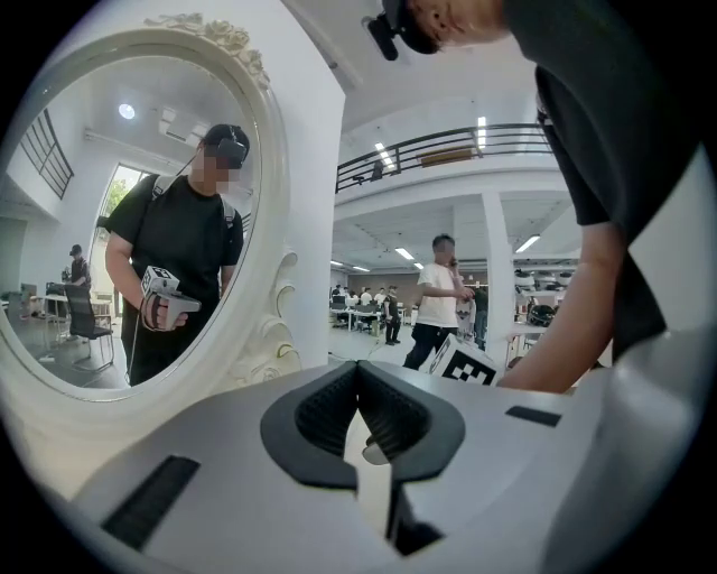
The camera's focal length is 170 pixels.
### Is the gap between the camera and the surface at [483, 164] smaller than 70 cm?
nope

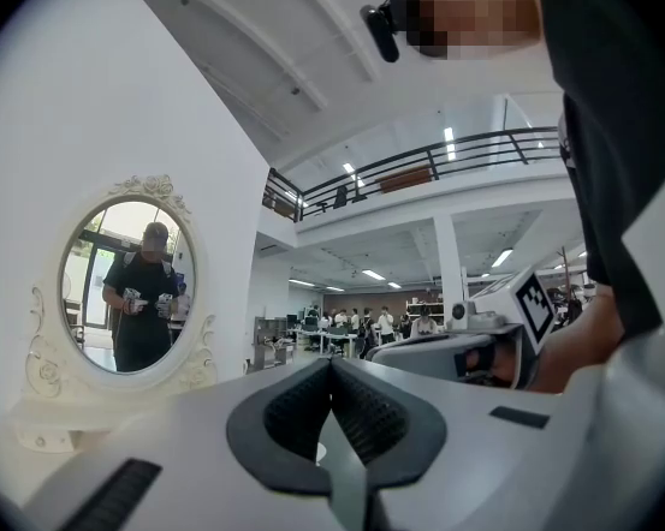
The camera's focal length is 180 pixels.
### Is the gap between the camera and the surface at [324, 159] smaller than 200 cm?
nope

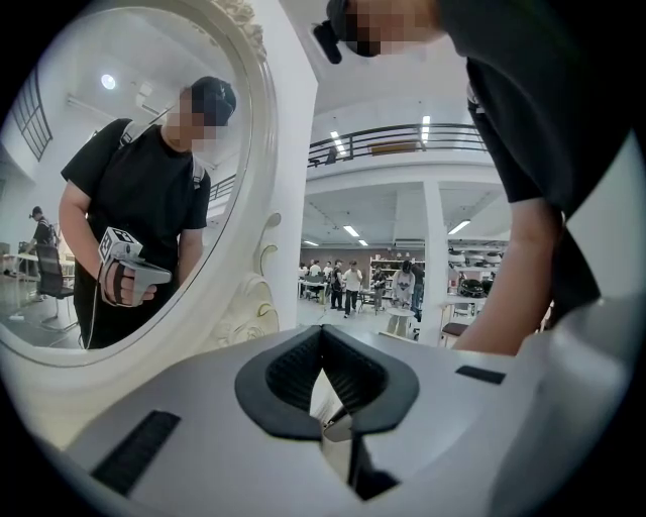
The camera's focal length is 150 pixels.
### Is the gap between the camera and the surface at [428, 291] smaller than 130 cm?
nope

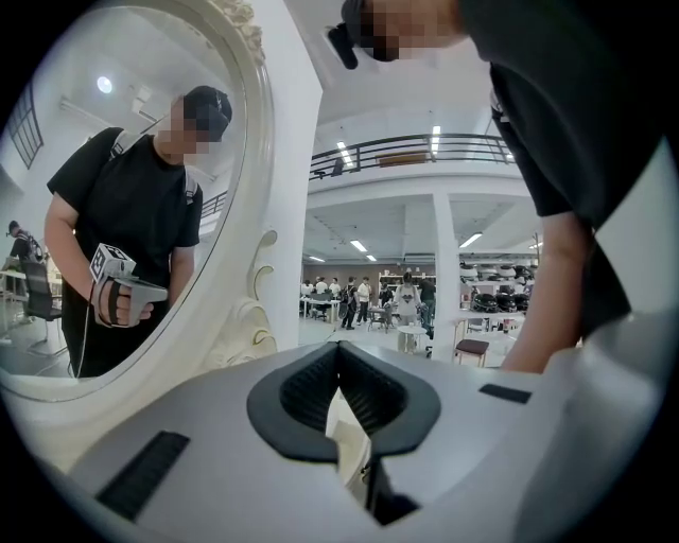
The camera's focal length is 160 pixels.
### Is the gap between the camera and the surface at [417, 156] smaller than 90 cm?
nope

